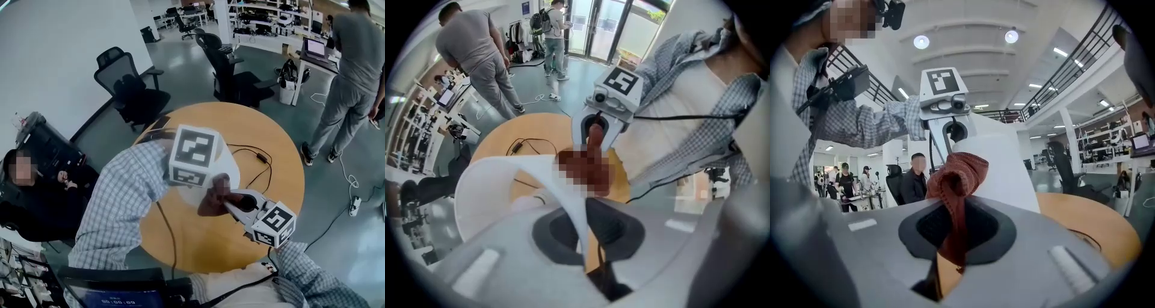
If you measured straight from point column 1021, row 134 to point column 1028, row 78 with a ruler, what would you get?
A. 1.73 m
B. 3.07 m

B.

Camera distance of point column 1021, row 134?
A. 14.16 m
B. 8.05 m
C. 4.58 m

C.

Give an estimate of the distance between point column 927, row 170 and point column 1022, row 115.
A. 10.33 m
B. 19.86 m
C. 5.37 m
D. 2.79 m

C.

Depth estimate for point column 1022, row 143, please.
A. 0.68 m
B. 4.53 m
C. 2.41 m
D. 1.28 m

B.

